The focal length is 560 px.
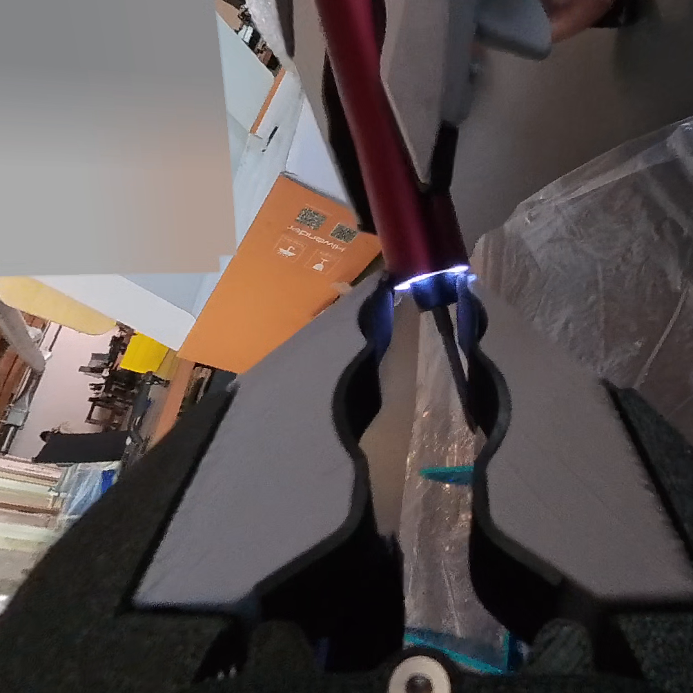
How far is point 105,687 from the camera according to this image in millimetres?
60

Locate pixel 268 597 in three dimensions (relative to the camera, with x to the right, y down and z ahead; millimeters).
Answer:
(-8, 29, 66)

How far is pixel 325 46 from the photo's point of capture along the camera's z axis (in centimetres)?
14.8

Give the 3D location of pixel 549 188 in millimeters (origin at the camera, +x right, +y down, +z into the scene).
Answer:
(90, -70, 233)

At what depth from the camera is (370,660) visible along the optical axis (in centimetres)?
22.3

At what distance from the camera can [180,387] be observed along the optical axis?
1.28m

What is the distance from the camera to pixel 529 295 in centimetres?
22.4

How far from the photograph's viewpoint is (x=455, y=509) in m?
0.22

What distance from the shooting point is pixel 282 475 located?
0.265ft

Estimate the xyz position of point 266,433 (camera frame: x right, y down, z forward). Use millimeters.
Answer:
(-12, 13, 88)

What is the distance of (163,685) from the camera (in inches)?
2.33

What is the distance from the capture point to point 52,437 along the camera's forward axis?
7.125 ft
